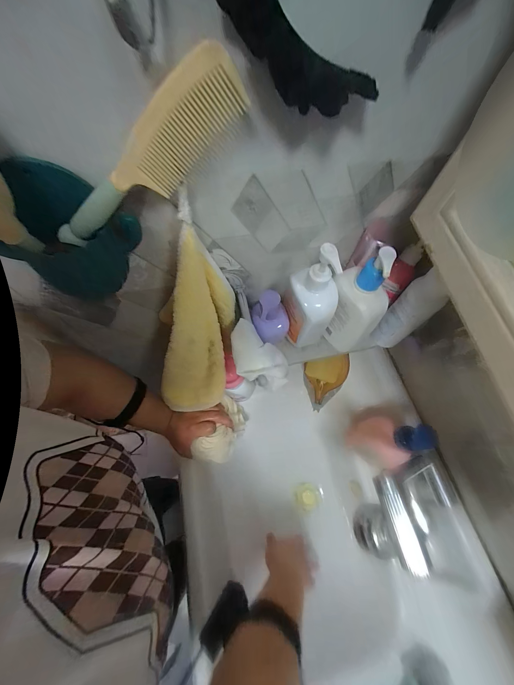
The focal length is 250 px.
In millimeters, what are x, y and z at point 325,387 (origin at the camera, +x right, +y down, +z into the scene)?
(149, 99, 552)

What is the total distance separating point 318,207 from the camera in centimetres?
30.1

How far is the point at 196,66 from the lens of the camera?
0.528 feet

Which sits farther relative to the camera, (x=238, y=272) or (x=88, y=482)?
(x=238, y=272)

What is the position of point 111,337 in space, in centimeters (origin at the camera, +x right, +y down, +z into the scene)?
(-25.3, -0.9, 43.7)

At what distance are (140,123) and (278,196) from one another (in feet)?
0.477

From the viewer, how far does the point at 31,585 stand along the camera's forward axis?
0.543 ft

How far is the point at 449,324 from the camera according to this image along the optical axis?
0.383 m

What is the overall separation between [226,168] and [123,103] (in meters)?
0.090

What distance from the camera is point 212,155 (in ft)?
0.708

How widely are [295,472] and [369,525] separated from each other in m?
0.367

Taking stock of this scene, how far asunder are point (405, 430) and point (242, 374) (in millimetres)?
275

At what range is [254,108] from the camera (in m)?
0.193

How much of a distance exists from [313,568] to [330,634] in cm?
9.2

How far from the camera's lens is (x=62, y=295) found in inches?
13.34

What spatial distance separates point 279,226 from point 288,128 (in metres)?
0.115

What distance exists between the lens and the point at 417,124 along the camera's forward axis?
236 millimetres

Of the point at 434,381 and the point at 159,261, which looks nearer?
the point at 159,261

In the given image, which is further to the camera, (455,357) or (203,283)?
(455,357)

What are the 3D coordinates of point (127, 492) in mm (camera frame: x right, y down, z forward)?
(-139, 161, 270)

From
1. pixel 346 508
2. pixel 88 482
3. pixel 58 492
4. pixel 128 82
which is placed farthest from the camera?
pixel 346 508

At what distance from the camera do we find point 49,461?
0.221m

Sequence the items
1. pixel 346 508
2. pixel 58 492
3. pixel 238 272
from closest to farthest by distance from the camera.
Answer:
1. pixel 58 492
2. pixel 238 272
3. pixel 346 508
